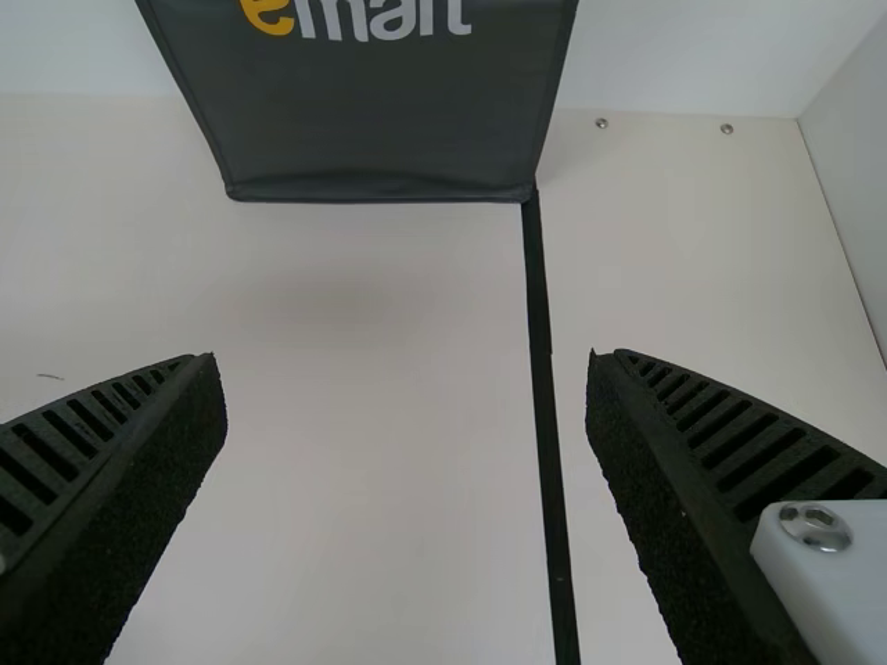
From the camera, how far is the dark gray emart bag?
Somewhere near 0.416 metres.
